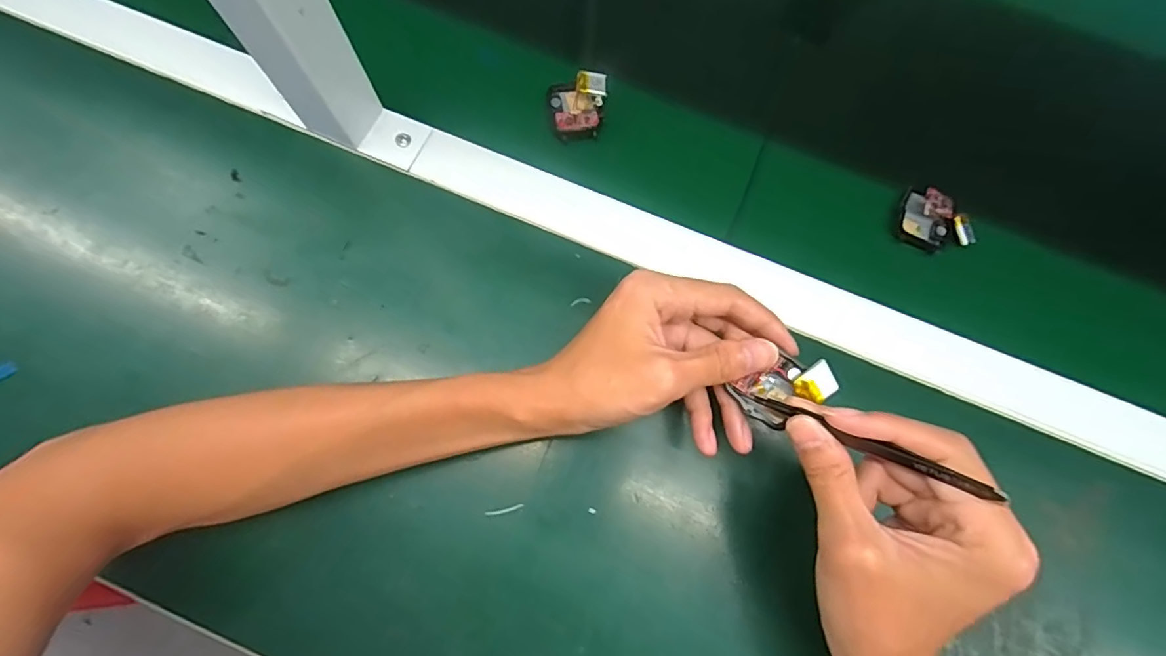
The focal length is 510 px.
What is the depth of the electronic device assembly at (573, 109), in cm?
37.4
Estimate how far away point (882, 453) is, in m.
0.234
